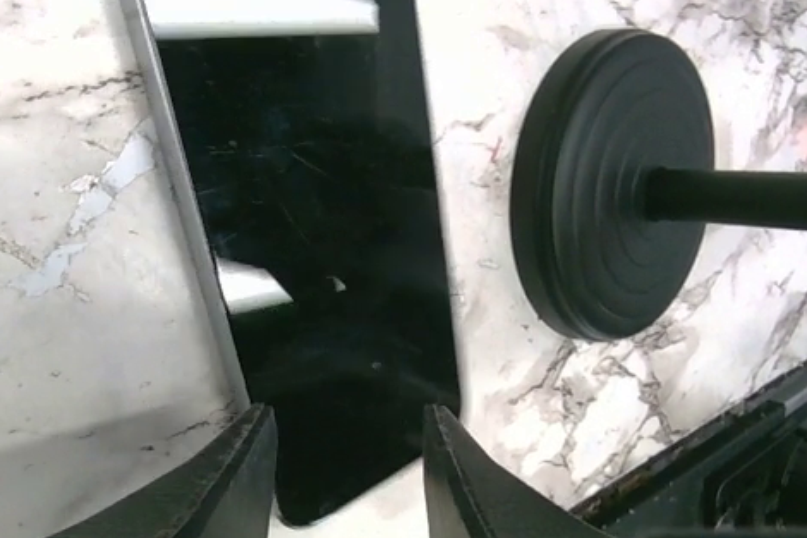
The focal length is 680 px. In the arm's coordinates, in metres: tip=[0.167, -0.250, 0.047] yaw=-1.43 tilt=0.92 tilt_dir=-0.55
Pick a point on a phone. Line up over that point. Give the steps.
Phone: at (296, 136)
Spot straight below the gripper: (284, 393)
Gap right in the image: about 0.004 m
Gap up in the image: about 0.062 m
Image right, in the arm's axes = (cos(yaw), sin(yaw)) = (cos(-1.43), sin(-1.43)) = (0.140, -0.990)
Image up, in the arm's axes = (-sin(yaw), cos(yaw)) = (0.990, 0.140)
Move = gap right * image right + gap up * image up = 0.004 * (0.140, -0.990) + 0.062 * (0.990, 0.140) = (0.062, 0.005) m
Goal = tip + move = (0.167, -0.250) + (0.062, 0.005) = (0.229, -0.245) m
Distance to move = sqrt(0.062^2 + 0.005^2) = 0.062 m
Lined up before the move (within 0.02 m)? 0.062 >= 0.02, so no
